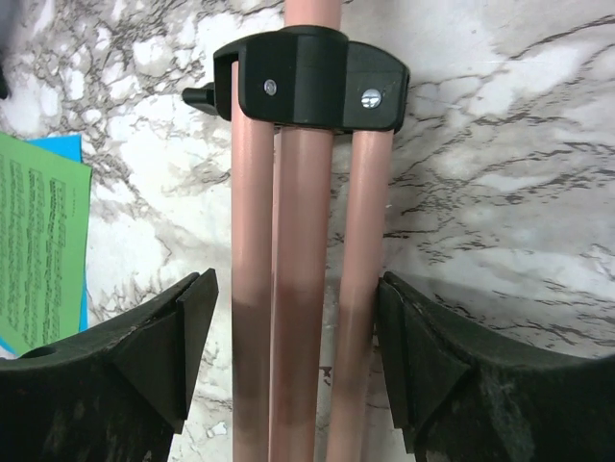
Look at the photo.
<question>Now determine: the spot at (541,294) or the spot at (103,192), which is farther from the camera? Reply in plain English.</question>
<answer>Of the spot at (541,294) and the spot at (103,192), the one farther from the camera is the spot at (103,192).</answer>
<question>Give the pixel coordinates of the black collar.</question>
<answer>(307,78)</answer>
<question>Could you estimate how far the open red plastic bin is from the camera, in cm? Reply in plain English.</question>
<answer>I don't see any open red plastic bin in this image.</answer>
